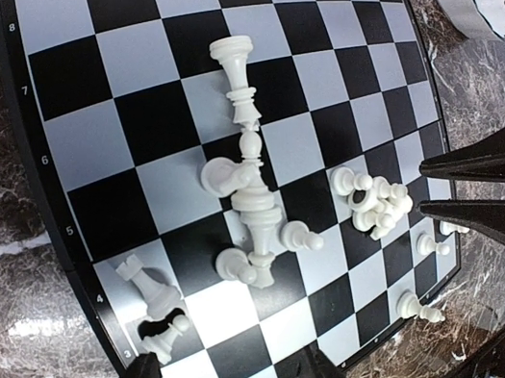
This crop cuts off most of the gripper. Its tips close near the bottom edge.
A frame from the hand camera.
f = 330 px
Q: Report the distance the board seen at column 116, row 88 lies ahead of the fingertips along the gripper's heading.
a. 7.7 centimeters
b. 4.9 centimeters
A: a. 7.7 centimeters
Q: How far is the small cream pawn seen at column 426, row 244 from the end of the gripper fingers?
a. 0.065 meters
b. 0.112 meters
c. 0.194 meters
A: c. 0.194 meters
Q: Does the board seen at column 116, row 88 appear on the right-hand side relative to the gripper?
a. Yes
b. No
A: b. No
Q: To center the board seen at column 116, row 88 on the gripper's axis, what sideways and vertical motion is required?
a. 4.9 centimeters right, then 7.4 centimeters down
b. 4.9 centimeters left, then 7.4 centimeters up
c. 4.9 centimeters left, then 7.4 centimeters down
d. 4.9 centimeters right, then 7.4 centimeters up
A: b. 4.9 centimeters left, then 7.4 centimeters up
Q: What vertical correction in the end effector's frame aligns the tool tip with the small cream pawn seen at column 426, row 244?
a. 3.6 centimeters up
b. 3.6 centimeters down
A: b. 3.6 centimeters down
